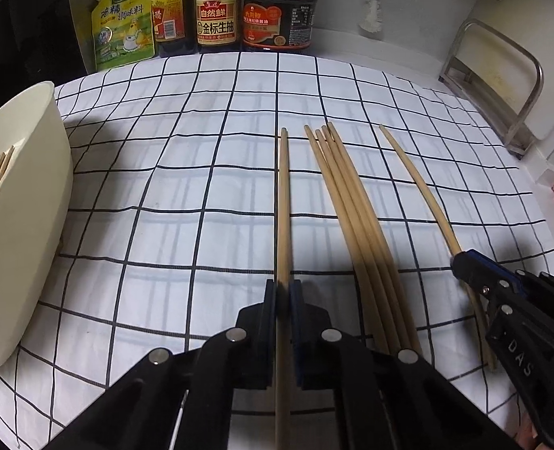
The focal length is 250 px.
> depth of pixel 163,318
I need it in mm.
119 mm
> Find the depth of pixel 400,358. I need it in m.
0.063 m
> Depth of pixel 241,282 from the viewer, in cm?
13.4 cm
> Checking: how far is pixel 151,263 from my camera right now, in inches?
5.3 in
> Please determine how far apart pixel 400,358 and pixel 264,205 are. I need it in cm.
12.3 cm
